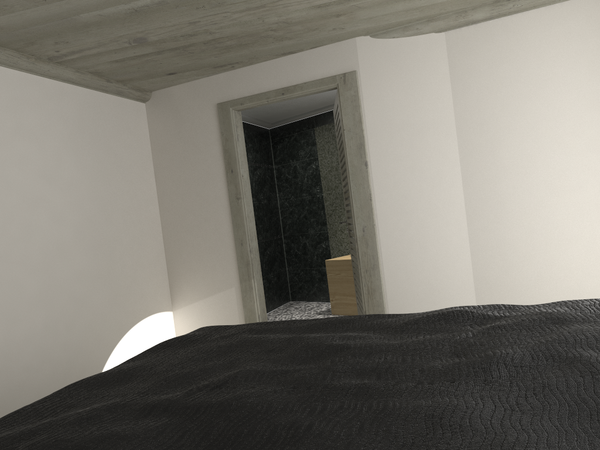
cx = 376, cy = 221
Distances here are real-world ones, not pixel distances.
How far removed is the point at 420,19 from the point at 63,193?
3204mm

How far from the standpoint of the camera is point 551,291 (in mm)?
3981

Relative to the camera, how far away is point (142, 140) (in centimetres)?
518

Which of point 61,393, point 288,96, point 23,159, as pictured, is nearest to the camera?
point 61,393

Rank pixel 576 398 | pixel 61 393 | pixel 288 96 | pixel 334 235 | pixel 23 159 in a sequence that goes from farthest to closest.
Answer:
pixel 334 235
pixel 288 96
pixel 23 159
pixel 61 393
pixel 576 398

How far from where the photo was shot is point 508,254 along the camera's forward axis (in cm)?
409

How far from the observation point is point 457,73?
4140mm

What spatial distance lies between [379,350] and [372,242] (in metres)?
2.44

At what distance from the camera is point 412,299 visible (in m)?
4.34

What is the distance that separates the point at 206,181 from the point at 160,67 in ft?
3.69

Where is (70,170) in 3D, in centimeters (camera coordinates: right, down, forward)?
(-254, -42, 424)

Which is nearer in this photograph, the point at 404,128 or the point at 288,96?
the point at 404,128

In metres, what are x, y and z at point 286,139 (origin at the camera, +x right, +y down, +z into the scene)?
(-1.40, -1.27, 7.99)

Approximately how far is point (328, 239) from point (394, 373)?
5.98 meters

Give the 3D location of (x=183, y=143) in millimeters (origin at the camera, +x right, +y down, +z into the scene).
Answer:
(-1932, -774, 5124)

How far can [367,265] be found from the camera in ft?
14.5

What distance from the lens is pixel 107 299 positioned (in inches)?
177

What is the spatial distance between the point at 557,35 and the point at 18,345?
4515mm

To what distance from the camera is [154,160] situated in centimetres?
529

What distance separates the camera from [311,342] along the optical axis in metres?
2.18

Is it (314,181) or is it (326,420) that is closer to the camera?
(326,420)

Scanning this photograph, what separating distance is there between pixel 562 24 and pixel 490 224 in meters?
1.60

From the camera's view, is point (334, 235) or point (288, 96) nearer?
point (288, 96)
